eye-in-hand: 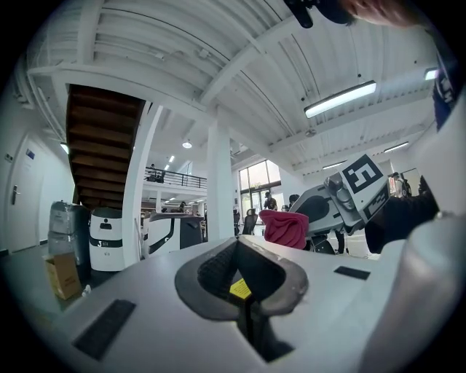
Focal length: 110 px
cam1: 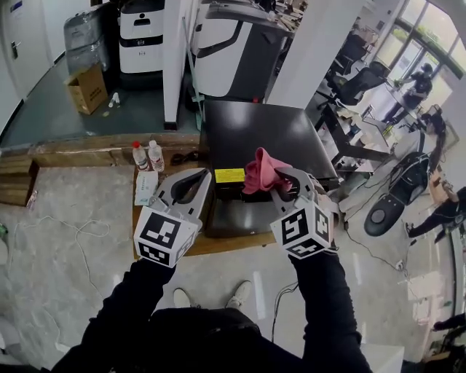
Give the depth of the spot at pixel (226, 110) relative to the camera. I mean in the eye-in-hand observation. 1.59 m
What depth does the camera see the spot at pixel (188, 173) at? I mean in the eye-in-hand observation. 7.23 m
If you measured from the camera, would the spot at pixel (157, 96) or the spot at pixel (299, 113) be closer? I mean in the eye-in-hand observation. The spot at pixel (157, 96)
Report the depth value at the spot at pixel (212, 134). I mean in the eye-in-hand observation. 1.47 m
